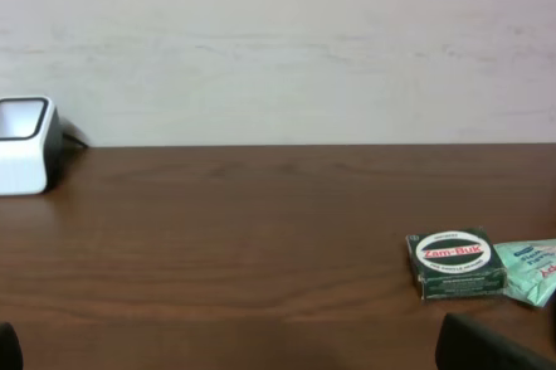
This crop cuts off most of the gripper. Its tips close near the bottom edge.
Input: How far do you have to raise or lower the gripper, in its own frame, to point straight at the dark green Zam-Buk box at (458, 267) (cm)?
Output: 11.1 down
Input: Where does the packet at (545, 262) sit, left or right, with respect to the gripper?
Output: right
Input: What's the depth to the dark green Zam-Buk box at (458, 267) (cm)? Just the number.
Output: 33.3
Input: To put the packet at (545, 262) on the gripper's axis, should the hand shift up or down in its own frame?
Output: down
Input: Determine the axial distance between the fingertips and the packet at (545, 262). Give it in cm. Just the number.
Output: 21.9
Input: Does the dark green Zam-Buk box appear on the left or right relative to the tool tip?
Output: right
